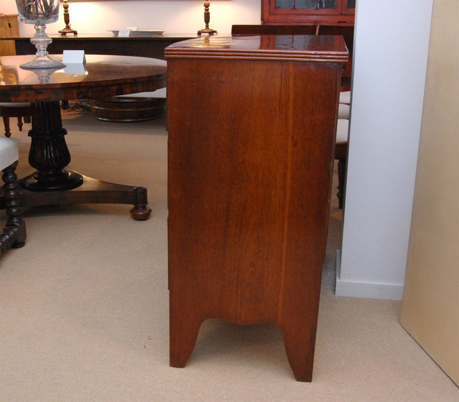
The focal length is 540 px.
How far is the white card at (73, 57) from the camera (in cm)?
293.0
